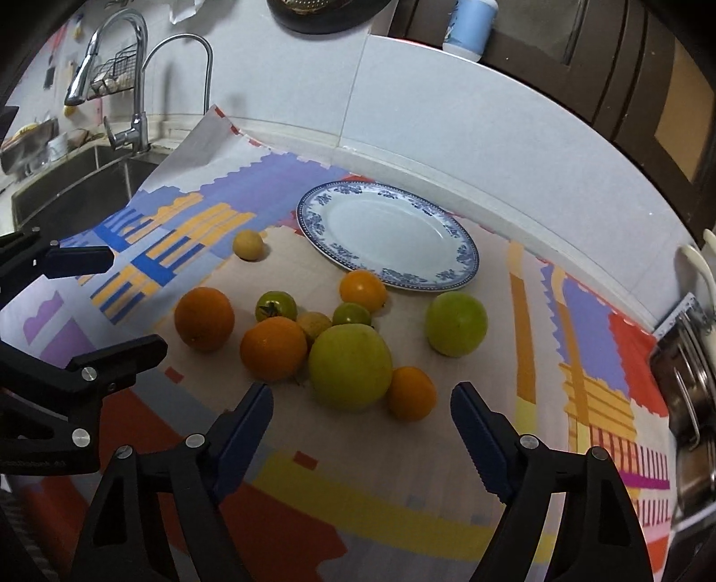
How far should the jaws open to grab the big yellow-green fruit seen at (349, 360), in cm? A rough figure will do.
5 cm
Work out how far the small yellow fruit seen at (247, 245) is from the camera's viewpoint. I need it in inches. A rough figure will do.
9 in
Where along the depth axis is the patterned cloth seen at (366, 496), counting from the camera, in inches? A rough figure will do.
5 in
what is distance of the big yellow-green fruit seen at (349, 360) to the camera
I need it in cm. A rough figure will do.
14 cm
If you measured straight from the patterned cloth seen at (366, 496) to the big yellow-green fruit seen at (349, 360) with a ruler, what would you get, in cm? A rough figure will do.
8 cm
